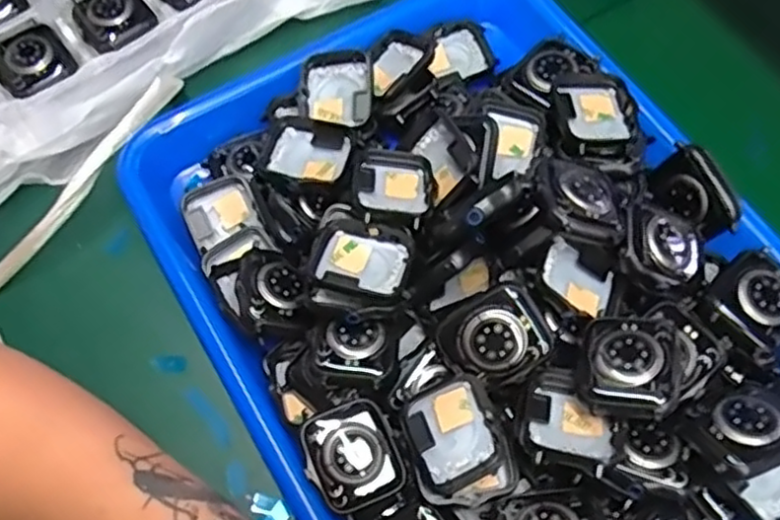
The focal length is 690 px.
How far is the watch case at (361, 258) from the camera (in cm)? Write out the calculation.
Edges: (313, 246), (409, 271)
True span ≈ 4.4 cm
Span in pixels = √((409 - 313)² + (271 - 246)²) = 99 px
Distance = focal length · true span / span in pixels = 690 · 4.4 / 99 = 30.7 cm
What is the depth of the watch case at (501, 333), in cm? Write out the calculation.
Edges: (449, 360), (536, 308)
True span ≈ 4.2 cm
Span in pixels = √((536 - 449)² + (360 - 308)²) = 101 px
Distance = focal length · true span / span in pixels = 690 · 4.2 / 101 = 28.7 cm
